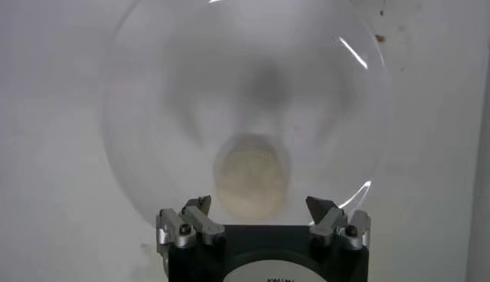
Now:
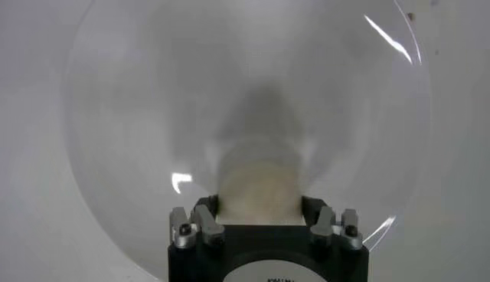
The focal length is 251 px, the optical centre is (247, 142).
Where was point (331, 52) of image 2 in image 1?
[314, 66]
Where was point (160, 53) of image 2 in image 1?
[179, 58]
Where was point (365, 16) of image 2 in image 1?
[340, 38]
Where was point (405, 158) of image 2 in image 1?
[368, 153]
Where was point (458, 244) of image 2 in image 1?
[407, 225]
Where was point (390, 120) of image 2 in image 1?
[357, 123]
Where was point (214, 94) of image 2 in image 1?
[220, 94]
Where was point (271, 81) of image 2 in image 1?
[265, 86]
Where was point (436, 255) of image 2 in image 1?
[388, 233]
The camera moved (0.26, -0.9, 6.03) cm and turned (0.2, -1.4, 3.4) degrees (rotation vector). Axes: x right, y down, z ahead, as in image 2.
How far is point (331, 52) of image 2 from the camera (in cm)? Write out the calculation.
In image 1: (314, 66)
Lens distortion: small
Without the rotation = (314, 66) rotated by (-0.2, 1.4, -3.4) degrees = (316, 62)
Shift in x = 316 − 331 = -15 px
Pixels from centre = 316 − 247 = 69 px
Depth = (focal length × move right − pixels from centre × move ahead) ÷ shift = (251 × 0.26 − 69 × 6.03) ÷ (-15) = (65.26 − 416.07) ÷ (-15) = -350.81 ÷ (-15) = 23.4 cm
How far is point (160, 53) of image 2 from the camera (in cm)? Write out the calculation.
In image 1: (179, 58)
Lens distortion: small
Without the rotation = (179, 58) rotated by (-0.2, 1.4, -3.4) degrees = (181, 63)
Shift in x = 181 − 160 = 21 px
Pixels from centre = 181 − 247 = -66 px
Depth = (focal length × move right − pixels from centre × move ahead) ÷ shift = (251 × 0.26 − (-66) × 6.03) ÷ 21 = (65.26 − (-397.98)) ÷ 21 = 463.24 ÷ 21 = 22.1 cm
